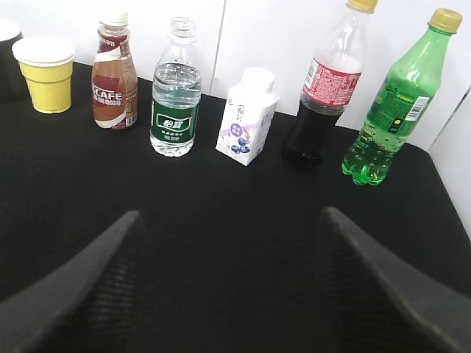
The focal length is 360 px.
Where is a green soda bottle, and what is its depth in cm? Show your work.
Position in the image: (391, 103)
Edges: (383, 84), (425, 109)
Size in the image = √((425 - 383)² + (109 - 84)²) = 49 px
True size ≈ 5.7 cm
Depth = focal length · true size / size in the image = 360 · 5.7 / 49 = 41.9 cm
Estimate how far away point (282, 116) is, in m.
0.614
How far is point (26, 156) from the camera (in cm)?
42.1
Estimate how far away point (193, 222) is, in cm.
39.6
